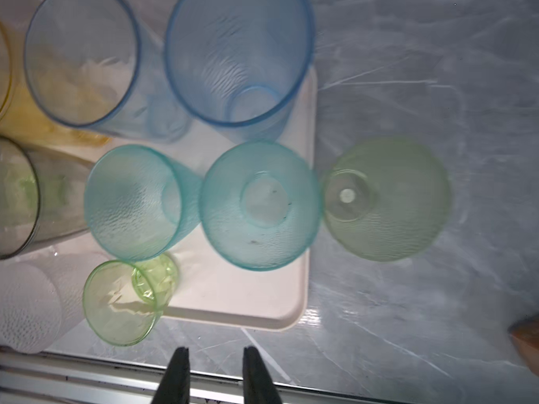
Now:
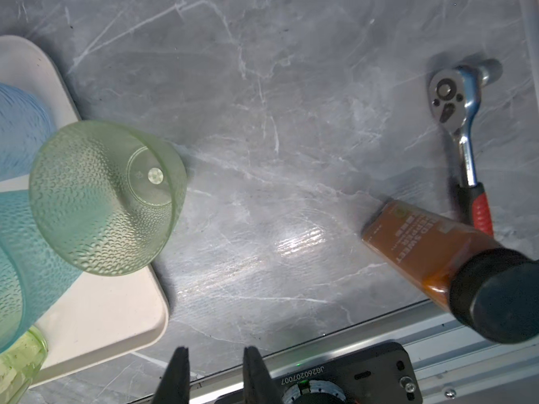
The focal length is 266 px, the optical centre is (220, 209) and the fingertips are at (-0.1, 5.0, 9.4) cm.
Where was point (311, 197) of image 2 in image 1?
[474, 275]
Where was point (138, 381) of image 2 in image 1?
[235, 359]
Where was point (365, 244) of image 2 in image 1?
[513, 339]
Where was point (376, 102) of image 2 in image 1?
out of view
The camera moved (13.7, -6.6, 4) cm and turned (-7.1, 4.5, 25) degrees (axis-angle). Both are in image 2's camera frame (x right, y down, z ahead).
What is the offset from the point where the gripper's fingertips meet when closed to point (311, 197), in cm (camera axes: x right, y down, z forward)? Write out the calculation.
Same point in image 1: (474, 275)
Lens distortion: small
With the camera's turn undone = (474, 275) rotated by (7.1, -4.5, -25) degrees = (435, 138)
Parallax in x = 435 - 311 = 124 px
Pixels from centre = 435 - 220 = 215 px
Depth = (focal length * move right - pixels from centre * move ahead) / parallax = (266 * 13.7 - 215 * 4) / 124 = (3644.2 - 860) / 124 = 2784.2 / 124 = 22.5 cm
Right of the camera = (x - centre x) * depth / focal length = (311 - 220) * 22.5 / 266 = 7.7 cm
Down from the camera = (y - centre y) * depth / focal length = (197 - 209) * 22.5 / 266 = -1.0 cm
Offset = (right, down, depth) - fingertips = (7.7, -1.0, 22.5) - (-0.1, 5.0, 9.4) = (7.8, -6.0, 13.1) cm
Would the fingertips close on that exact spot? no
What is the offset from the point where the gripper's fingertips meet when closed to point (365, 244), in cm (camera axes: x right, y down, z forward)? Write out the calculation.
Same point in image 1: (513, 339)
Lens distortion: small
With the camera's turn undone = (513, 339) rotated by (7.1, -4.5, -25) degrees = (483, 177)
Parallax in x = 483 - 365 = 118 px
Pixels from centre = 483 - 220 = 263 px
Depth = (focal length * move right - pixels from centre * move ahead) / parallax = (266 * 13.7 - 263 * 4) / 118 = (3644.2 - 1052) / 118 = 2592.2 / 118 = 22.0 cm
Right of the camera ~ 12.1 cm
Down from the camera ~ 2.7 cm
Offset = (right, down, depth) - fingertips = (12.1, 2.7, 22.0) - (-0.1, 5.0, 9.4) = (12.2, -2.3, 12.6) cm
Would the fingertips close on that exact spot? no
